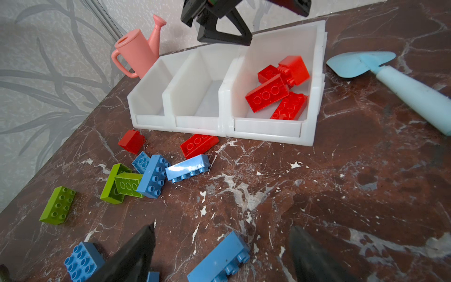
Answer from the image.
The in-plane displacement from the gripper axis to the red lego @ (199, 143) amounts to 31 mm left and 39 mm down.
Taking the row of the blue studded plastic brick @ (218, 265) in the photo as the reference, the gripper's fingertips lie above it.
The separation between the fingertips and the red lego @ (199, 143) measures 191 mm.
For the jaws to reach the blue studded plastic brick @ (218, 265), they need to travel 1 mm right, 88 mm down and 29 mm forward.
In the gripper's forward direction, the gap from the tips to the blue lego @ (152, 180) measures 146 mm.
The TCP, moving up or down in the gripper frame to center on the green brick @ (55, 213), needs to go 170 mm down.
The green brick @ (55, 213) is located 397 mm from the end effector's fingertips.
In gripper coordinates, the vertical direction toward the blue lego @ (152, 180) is down.
